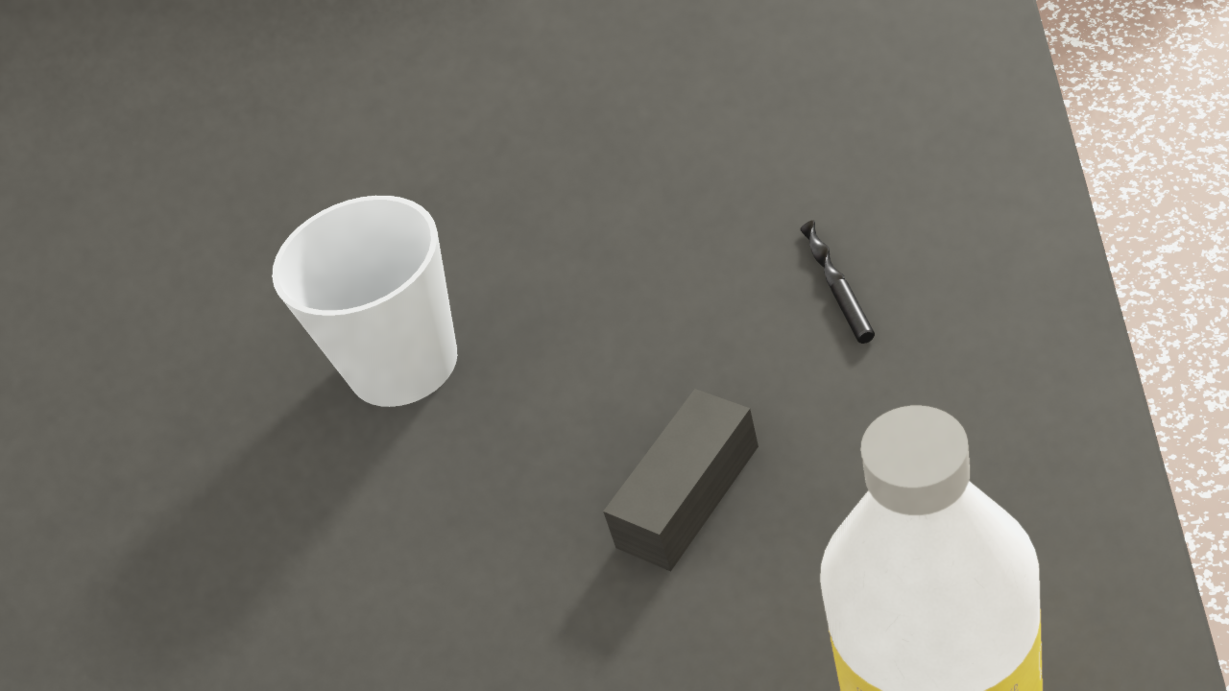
Tell me the distance between the camera and the cup at (363,270). In centimetres, please.

81.4 cm.

Depth estimate for pixel (806,340), please. In centimetres, please.

77.6 cm.

what depth is pixel (325,181) at
In centimetres, please.

93.9 cm.

Please verify whether the lens is less than 210 cm from pixel (615,195). Answer yes or no.

Yes.

How far off is the block at (682,479) from whoever took this picture? In centimetres, please.

69.8 cm.

Please estimate how far the bottle at (929,571) lies from the block at (682,479). In centimetres, please.

23.7 cm.

In terms of depth, which comes first from the camera: pixel (469,116) or the bottle at (929,571)?

The bottle at (929,571).

depth of pixel (441,334)
In centimetres, please.

78.6 cm.

